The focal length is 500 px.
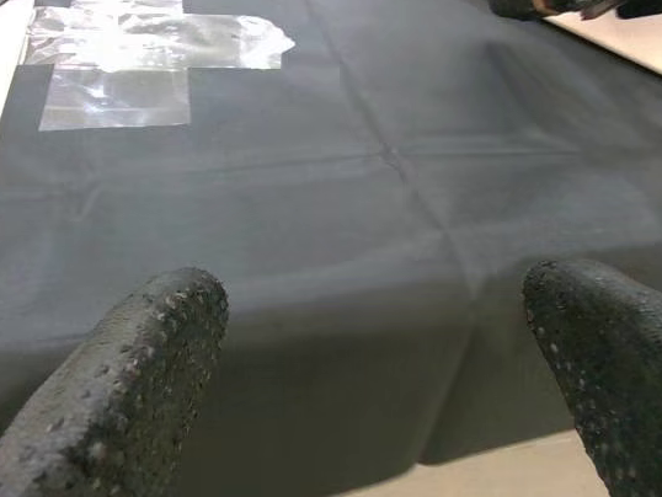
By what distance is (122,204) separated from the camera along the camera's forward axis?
0.595 feet

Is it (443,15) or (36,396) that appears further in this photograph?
(443,15)

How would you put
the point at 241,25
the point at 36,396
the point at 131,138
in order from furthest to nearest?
1. the point at 241,25
2. the point at 131,138
3. the point at 36,396

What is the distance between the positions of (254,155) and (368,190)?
4.9cm

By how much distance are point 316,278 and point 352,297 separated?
13 mm

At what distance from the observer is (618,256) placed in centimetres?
19.4

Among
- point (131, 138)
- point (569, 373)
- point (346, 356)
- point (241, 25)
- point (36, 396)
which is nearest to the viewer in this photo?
point (36, 396)

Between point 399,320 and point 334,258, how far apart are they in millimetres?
31

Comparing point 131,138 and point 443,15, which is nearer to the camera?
point 131,138

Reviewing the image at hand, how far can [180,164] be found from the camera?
7.87 inches

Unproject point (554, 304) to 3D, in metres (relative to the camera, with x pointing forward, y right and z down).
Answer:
(0.089, 0.040, 0.010)

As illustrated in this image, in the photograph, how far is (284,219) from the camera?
0.186 meters

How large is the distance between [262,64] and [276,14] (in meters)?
0.059

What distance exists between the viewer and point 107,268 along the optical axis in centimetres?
16.2

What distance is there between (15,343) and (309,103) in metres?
0.156

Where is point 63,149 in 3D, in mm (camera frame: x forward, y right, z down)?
(197, -104, -39)

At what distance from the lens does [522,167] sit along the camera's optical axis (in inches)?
8.84

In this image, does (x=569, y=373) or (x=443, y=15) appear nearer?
(x=569, y=373)

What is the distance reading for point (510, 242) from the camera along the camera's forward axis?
19.1cm

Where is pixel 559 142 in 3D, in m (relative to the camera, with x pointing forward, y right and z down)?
(0.244, 0.113, -0.052)

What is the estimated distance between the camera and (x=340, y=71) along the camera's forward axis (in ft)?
0.858

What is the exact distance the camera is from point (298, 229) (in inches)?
7.21

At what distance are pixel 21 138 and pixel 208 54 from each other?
0.328 feet
